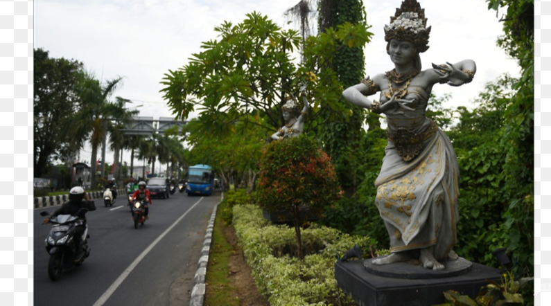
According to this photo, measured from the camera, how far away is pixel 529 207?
10.7 ft

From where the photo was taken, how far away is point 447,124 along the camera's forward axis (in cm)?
1625

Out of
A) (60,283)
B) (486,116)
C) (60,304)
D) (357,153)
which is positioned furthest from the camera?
(486,116)

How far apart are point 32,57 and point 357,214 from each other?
19.0ft

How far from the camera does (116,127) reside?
27.3m

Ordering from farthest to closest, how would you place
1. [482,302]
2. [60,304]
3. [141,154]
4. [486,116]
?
[141,154], [486,116], [60,304], [482,302]

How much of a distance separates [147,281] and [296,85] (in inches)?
193

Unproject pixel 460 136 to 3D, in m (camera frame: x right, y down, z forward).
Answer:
(5.06, -0.47, 11.17)

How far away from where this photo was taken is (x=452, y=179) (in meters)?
3.48

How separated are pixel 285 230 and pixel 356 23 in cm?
627

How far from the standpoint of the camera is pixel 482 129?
1475 centimetres

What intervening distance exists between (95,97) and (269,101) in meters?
17.6

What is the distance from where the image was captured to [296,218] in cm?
605

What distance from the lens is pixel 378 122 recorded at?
9753 millimetres

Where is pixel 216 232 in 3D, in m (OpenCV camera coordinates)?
(-1.59, 2.15, 11.24)

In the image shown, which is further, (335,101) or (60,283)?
(335,101)

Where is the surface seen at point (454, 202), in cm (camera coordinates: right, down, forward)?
(150, 41, 343)

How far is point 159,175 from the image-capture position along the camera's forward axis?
6974 centimetres

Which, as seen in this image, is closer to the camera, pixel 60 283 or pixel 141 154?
pixel 60 283

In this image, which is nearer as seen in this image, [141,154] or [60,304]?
[60,304]

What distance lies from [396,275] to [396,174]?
89 cm

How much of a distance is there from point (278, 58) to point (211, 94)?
5.24ft

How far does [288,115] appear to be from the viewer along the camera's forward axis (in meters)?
8.42
